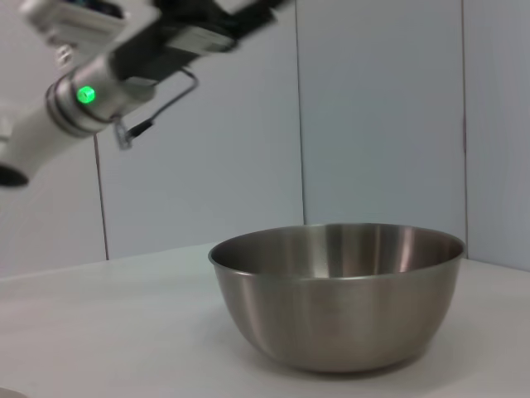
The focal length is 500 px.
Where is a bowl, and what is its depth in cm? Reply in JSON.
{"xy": [339, 290], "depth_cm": 35.1}
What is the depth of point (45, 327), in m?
0.558
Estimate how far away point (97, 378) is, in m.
0.425
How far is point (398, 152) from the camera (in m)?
0.827
